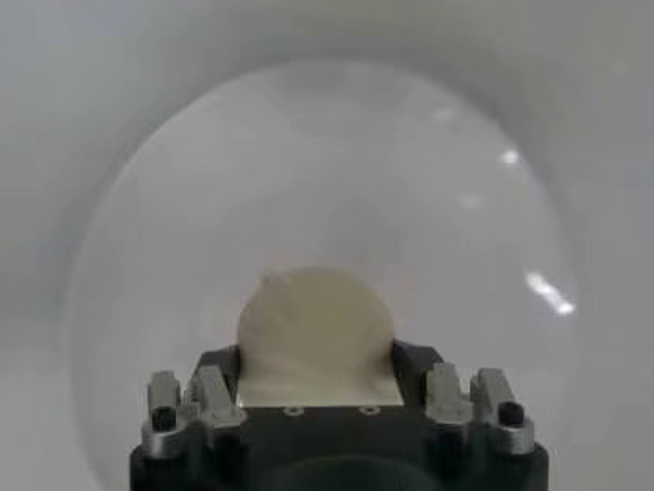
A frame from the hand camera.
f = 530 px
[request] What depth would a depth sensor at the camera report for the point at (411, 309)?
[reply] 34.2 cm
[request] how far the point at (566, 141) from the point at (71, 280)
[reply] 33.7 cm
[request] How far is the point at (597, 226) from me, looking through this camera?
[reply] 39.3 cm
